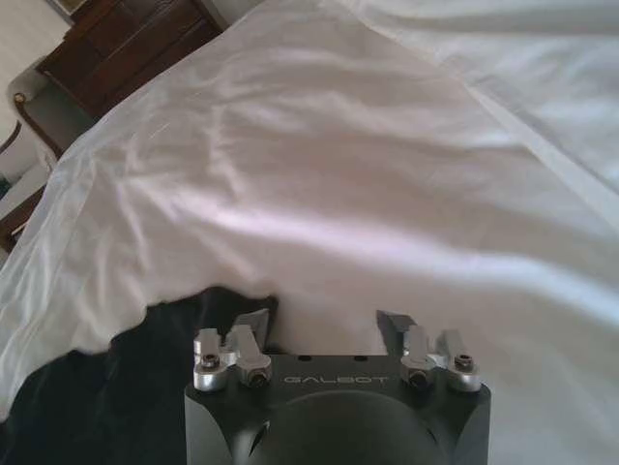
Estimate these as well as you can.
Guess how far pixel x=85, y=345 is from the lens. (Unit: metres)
0.521 metres
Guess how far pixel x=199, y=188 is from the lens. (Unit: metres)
0.572 metres
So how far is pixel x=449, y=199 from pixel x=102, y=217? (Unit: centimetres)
69.8 centimetres
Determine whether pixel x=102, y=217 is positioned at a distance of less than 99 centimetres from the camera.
yes
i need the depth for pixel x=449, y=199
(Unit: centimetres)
32.4 centimetres
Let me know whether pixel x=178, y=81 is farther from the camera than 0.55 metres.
yes
